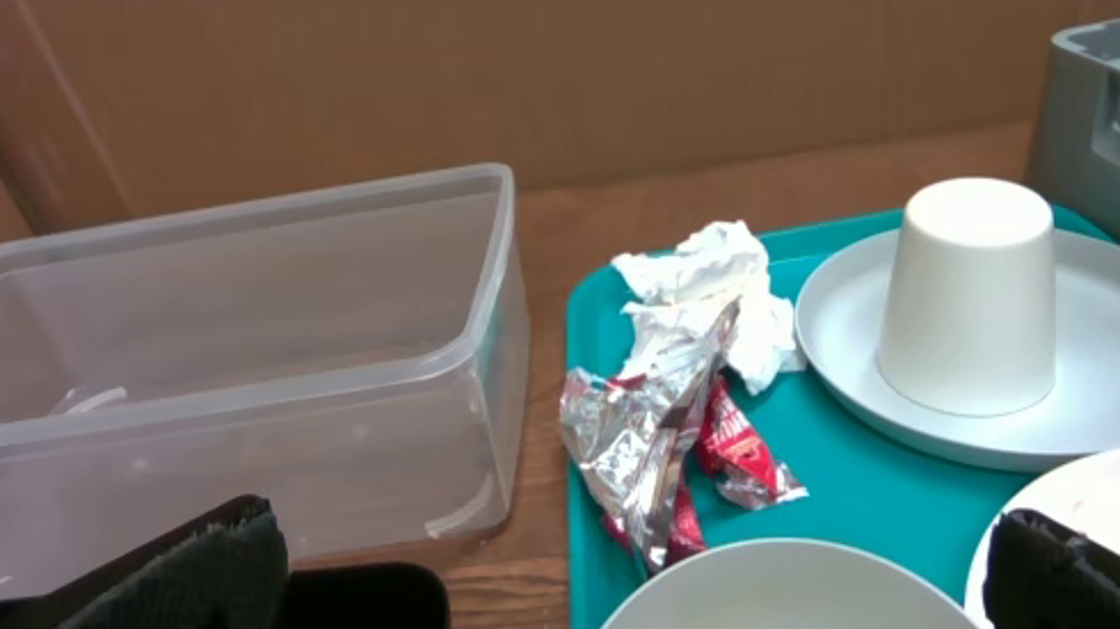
At full length, the white cup at x=968, y=341 measures close to 4.0 in.
The 3D distance between the silver foil wrapper at x=632, y=419 and the white cup at x=968, y=341 comes to 5.6 in.
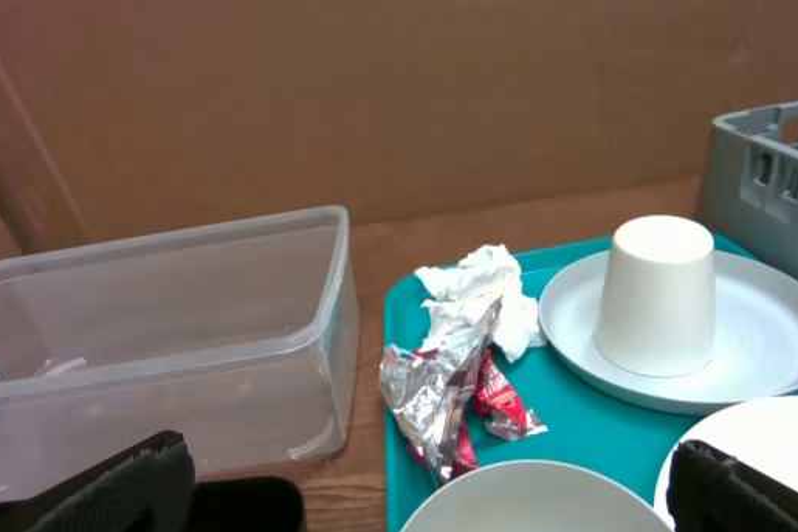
The 3D distance between the silver foil wrapper at x=428, y=379 and the pale grey plate at x=777, y=326 comes to 9.8 in.
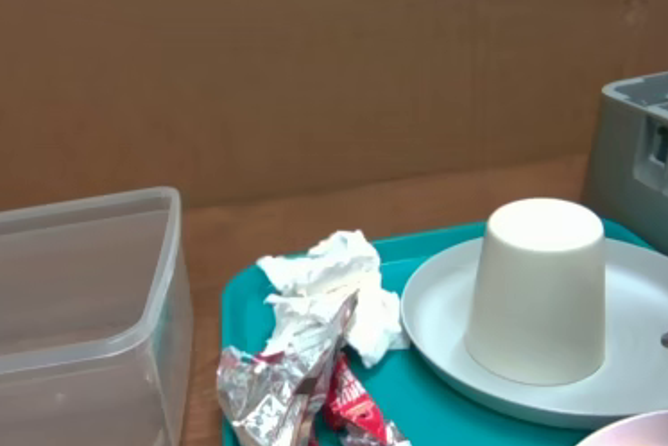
The 3D distance between the silver foil wrapper at x=273, y=387 and the white cup at x=536, y=326 comes to 5.6 in.
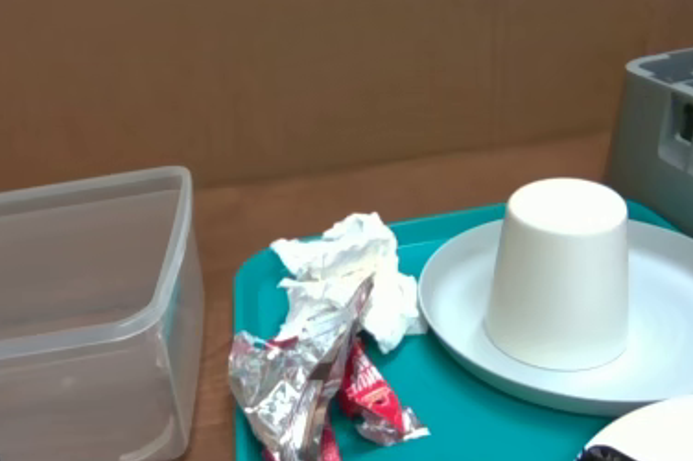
The 3D distance between the white cup at x=555, y=321 and the foil wrapper at x=284, y=371 comes to 5.6 in.
